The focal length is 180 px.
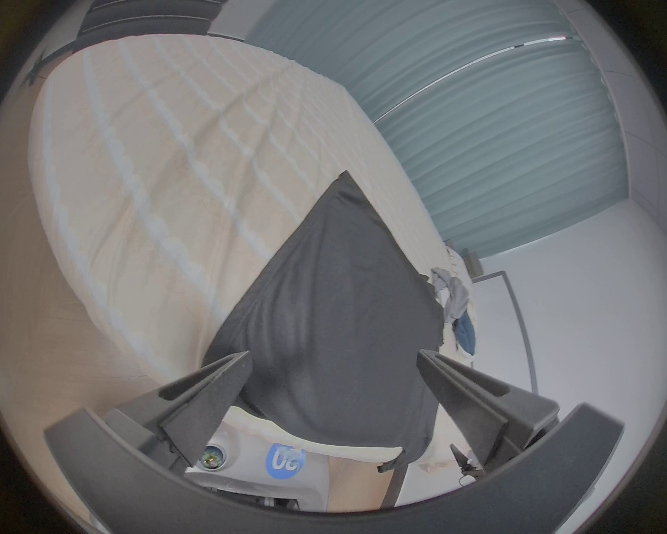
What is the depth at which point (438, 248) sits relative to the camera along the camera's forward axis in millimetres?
1104

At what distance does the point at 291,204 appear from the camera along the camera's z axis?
0.783ft

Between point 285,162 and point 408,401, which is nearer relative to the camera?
point 285,162

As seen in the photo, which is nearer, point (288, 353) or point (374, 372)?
point (288, 353)

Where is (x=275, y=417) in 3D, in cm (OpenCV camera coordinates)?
(-5.4, 14.4, 13.8)

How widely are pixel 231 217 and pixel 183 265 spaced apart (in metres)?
0.07

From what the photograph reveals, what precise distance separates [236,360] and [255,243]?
131 millimetres

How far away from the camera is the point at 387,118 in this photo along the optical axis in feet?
3.80

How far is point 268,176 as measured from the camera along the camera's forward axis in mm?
223

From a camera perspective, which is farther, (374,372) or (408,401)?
(408,401)

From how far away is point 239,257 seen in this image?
0.17m

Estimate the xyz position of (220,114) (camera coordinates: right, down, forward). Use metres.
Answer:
(-0.158, -0.215, 0.182)

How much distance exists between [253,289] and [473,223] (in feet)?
6.45

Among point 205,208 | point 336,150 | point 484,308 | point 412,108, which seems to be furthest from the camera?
point 484,308

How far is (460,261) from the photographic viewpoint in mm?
1309

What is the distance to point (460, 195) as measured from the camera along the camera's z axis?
4.376 ft

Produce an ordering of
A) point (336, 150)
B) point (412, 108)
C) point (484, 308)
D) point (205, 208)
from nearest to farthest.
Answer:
1. point (205, 208)
2. point (336, 150)
3. point (412, 108)
4. point (484, 308)

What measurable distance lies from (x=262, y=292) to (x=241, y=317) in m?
0.03

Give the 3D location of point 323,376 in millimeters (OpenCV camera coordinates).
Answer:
(-10, 126, 188)

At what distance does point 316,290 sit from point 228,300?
103mm

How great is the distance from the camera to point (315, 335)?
199 millimetres

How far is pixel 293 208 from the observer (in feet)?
0.79

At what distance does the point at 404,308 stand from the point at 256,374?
13.57 inches
